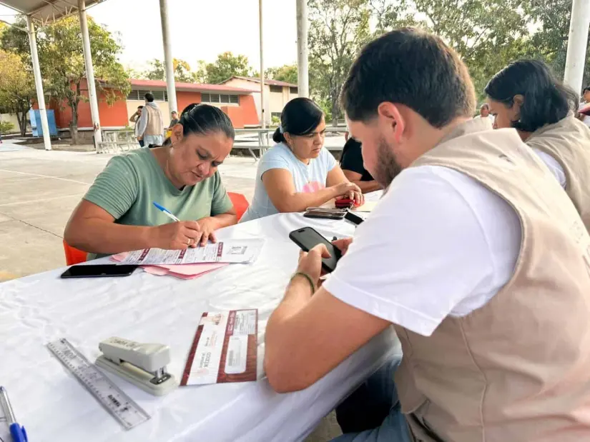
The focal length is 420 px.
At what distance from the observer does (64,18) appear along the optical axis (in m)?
12.5

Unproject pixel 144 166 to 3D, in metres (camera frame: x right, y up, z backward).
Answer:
(-0.59, 0.22, -1.65)

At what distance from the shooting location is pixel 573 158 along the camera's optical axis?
5.12 ft

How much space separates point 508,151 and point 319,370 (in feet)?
1.56

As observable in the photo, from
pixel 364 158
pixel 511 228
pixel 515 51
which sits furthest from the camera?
pixel 515 51

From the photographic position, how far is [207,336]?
87 centimetres

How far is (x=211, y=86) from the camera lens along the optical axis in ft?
71.9

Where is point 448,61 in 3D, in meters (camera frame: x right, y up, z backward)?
(0.28, 0.30, -0.77)

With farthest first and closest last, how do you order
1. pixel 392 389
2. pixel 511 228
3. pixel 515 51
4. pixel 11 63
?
pixel 11 63 → pixel 515 51 → pixel 392 389 → pixel 511 228

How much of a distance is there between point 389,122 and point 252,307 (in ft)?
1.79

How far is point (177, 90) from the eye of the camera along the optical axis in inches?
814

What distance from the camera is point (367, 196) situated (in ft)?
8.43

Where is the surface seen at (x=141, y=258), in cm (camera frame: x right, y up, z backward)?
(-50, -12, -136)

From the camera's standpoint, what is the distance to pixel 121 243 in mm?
1400

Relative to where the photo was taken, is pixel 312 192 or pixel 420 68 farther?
pixel 312 192

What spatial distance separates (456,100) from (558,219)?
0.27m

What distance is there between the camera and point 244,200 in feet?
8.18

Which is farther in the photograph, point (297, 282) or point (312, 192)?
point (312, 192)

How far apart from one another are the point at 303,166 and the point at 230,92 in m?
22.5

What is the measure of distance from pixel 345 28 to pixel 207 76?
31084mm

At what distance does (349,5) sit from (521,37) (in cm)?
501

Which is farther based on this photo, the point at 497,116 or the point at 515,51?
the point at 515,51

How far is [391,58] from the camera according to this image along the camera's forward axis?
757 millimetres
